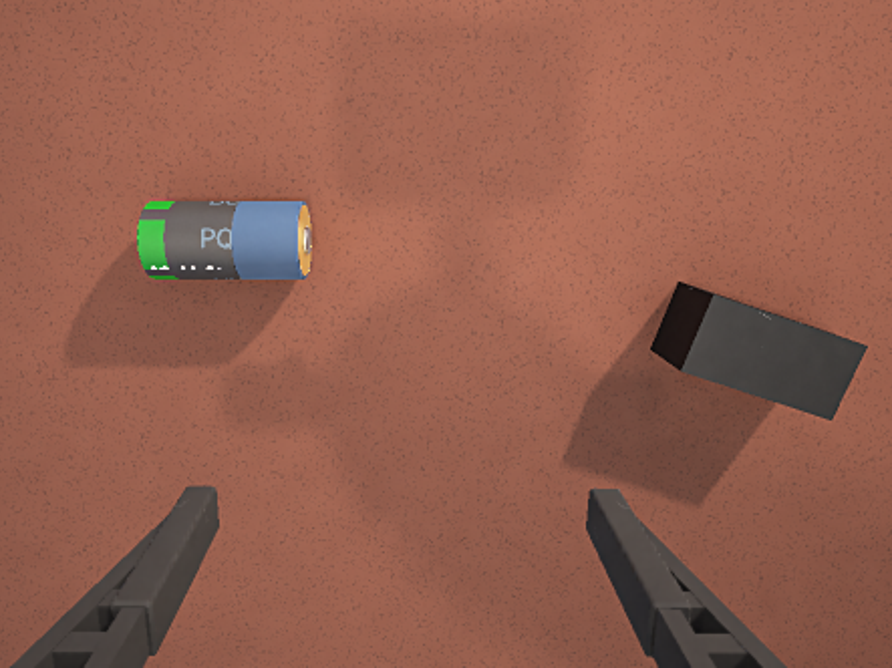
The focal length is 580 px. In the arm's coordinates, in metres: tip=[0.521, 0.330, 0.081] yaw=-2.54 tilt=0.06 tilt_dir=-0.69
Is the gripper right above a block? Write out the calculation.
Block: pixel (756, 351)
Spot straight below the gripper: (408, 359)
Error right in the picture: about 0.111 m
Error up in the picture: about 0.013 m
Picture right, in the arm's axes = (cos(yaw), sin(yaw)) = (cos(-2.54), sin(-2.54)) = (-0.824, -0.566)
Picture up, in the arm's axes = (-sin(yaw), cos(yaw)) = (0.566, -0.824)
Move = error right * picture right + error up * picture up = 0.111 * (-0.824, -0.566) + 0.013 * (0.566, -0.824) = (-0.084, -0.074) m
Target = tip + move = (0.521, 0.330) + (-0.084, -0.074) = (0.437, 0.256) m
Distance to move = sqrt((-0.084)^2 + (-0.074)^2) = 0.112 m
Lined up (within 0.02 m)? 0.112 >= 0.02, so no
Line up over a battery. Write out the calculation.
Battery: pixel (224, 240)
Spot straight below the gripper: (408, 359)
Error right in the picture: about -0.057 m
Error up in the picture: about 0.045 m
Picture right, in the arm's axes = (cos(yaw), sin(yaw)) = (cos(-2.54), sin(-2.54)) = (-0.824, -0.566)
Picture up, in the arm's axes = (-sin(yaw), cos(yaw)) = (0.566, -0.824)
Move = error right * picture right + error up * picture up = -0.057 * (-0.824, -0.566) + 0.045 * (0.566, -0.824) = (0.072, -0.005) m
Target = tip + move = (0.521, 0.330) + (0.072, -0.005) = (0.593, 0.325) m
Distance to move = sqrt(0.072^2 + (-0.005)^2) = 0.072 m
Already lined up (within 0.02 m)? 0.072 >= 0.02, so no
